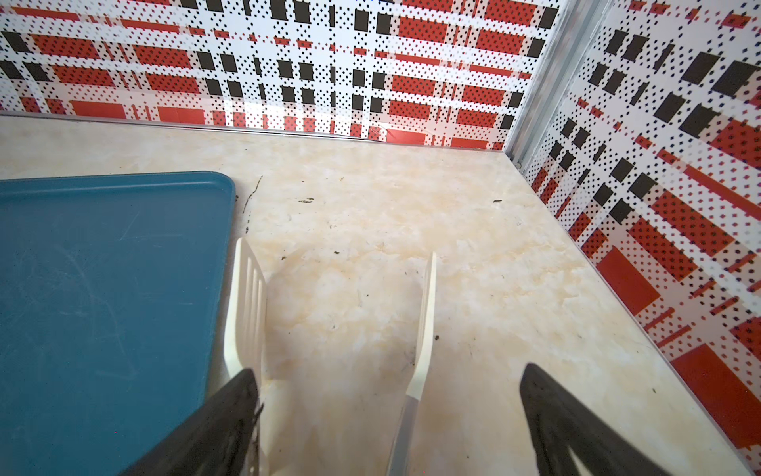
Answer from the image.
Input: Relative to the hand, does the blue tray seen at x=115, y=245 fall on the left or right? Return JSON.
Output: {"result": "left"}
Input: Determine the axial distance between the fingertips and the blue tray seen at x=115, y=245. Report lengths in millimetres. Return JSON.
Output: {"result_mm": 128}
